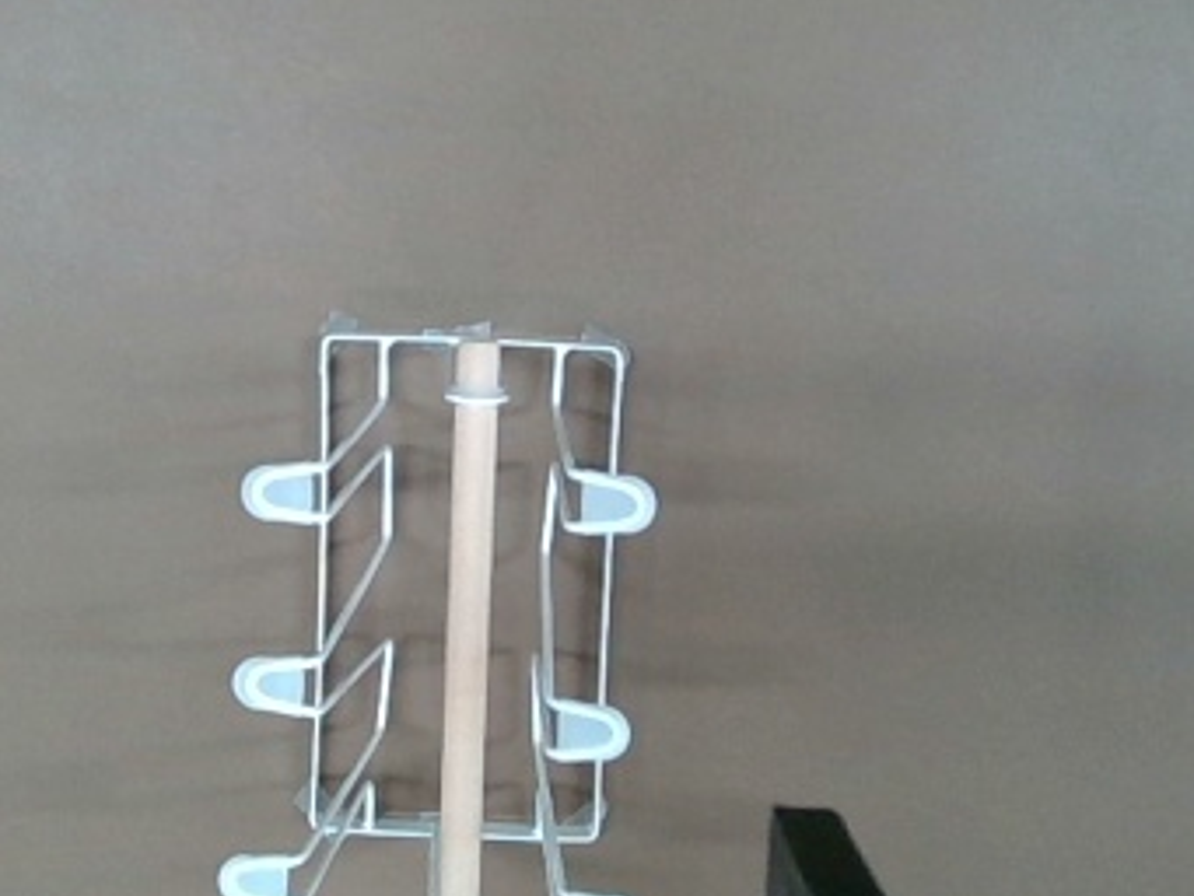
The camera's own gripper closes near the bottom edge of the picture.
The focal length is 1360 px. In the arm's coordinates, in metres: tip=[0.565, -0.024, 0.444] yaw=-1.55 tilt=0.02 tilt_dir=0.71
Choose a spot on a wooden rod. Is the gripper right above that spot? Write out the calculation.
Wooden rod: at (477, 393)
Spot straight below the gripper: (446, 446)
Gap right in the image ~ 0.015 m
Gap up in the image ~ 0.038 m
Image right, in the arm's axes = (cos(yaw), sin(yaw)) = (cos(-1.55), sin(-1.55)) = (0.021, -1.000)
Image up, in the arm's axes = (-sin(yaw), cos(yaw)) = (1.000, 0.021)
Move = gap right * image right + gap up * image up = 0.015 * (0.021, -1.000) + 0.038 * (1.000, 0.021) = (0.038, -0.014) m
New position = tip + move = (0.565, -0.024) + (0.038, -0.014) = (0.603, -0.038) m
Length of the move = sqrt(0.038**2 + (-0.014)**2) = 0.040 m
Lined up (within 0.02 m)? 0.040 >= 0.02, so no
